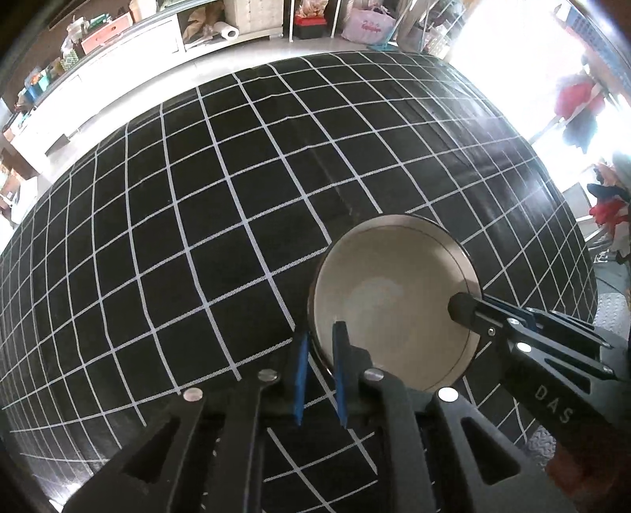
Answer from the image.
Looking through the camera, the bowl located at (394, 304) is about 14.2cm away.
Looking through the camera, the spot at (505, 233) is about 18.9cm away.
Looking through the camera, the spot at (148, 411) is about 11.6cm away.
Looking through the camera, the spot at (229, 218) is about 16.3cm away.
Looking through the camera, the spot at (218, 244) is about 15.7cm away.
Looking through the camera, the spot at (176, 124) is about 18.4cm away.
